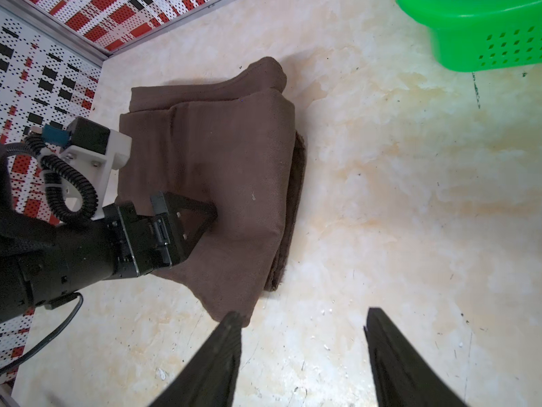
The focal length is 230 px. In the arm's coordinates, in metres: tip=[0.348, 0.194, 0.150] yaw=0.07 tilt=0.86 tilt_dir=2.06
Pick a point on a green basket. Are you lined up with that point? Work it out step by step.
Green basket: at (528, 31)
Going straight down, the gripper lands at: (362, 301)
Offset right in the image ≈ 0.136 m
Offset up in the image ≈ 0.173 m
Image right, in the arm's axes = (cos(yaw), sin(yaw)) = (cos(0.07), sin(0.07)) = (0.998, 0.070)
Image up, in the arm's axes = (-sin(yaw), cos(yaw)) = (-0.070, 0.998)
Move = offset right · image right + offset up · image up = 0.136 · (0.998, 0.070) + 0.173 · (-0.070, 0.998) = (0.124, 0.182) m
Target = tip + move = (0.348, 0.194) + (0.124, 0.182) = (0.472, 0.376) m
Length of the move = √(0.124² + 0.182²) = 0.220 m
Lined up (within 0.02 m)? 0.220 ≥ 0.02, so no
